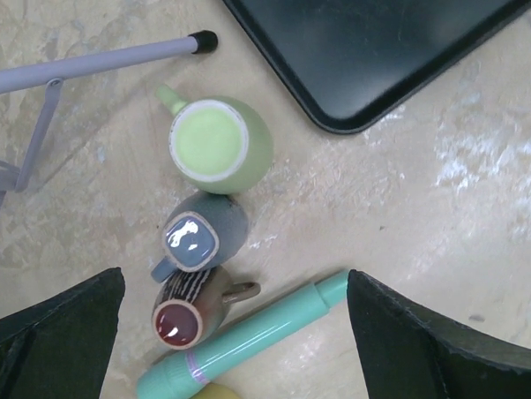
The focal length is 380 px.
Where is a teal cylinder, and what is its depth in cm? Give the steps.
Location: (246, 341)
Endpoints: (234, 322), (254, 354)
Apparent span = sqrt((254 - 234)**2 + (354 - 322)**2) = 38 px
True span ~ 3.5 cm
Distance from the camera = focal length * true span / apparent span = 380 * 3.5 / 38 = 35.0 cm
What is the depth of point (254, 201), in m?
0.37
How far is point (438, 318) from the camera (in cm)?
9.6
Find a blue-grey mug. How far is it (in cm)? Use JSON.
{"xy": [198, 239], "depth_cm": 28.6}
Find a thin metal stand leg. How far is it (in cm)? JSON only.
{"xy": [52, 71], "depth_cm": 24.7}
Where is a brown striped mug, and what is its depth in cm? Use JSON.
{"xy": [184, 313], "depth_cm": 29.4}
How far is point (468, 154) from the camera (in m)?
0.34
